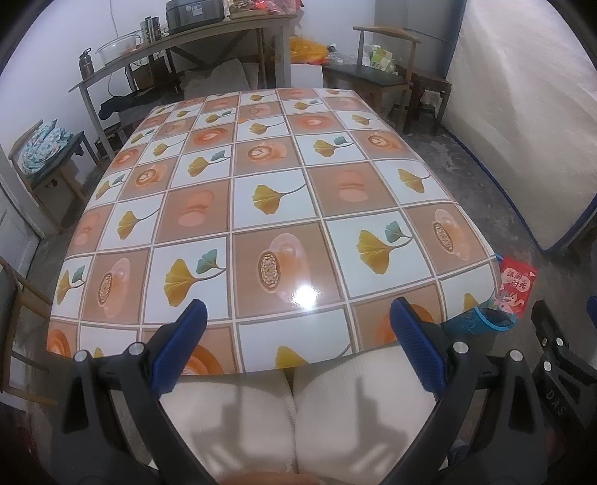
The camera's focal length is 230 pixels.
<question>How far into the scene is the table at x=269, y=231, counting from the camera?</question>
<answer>24.0 cm.</answer>
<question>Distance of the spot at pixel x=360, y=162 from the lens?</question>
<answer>31.3 cm.</answer>
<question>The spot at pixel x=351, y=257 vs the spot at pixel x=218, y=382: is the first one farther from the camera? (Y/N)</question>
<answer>Y.</answer>
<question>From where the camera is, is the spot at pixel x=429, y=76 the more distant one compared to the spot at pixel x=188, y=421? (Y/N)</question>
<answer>Y.</answer>
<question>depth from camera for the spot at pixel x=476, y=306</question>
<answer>19.1 cm.</answer>
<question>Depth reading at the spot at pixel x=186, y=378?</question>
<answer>15.8 cm.</answer>
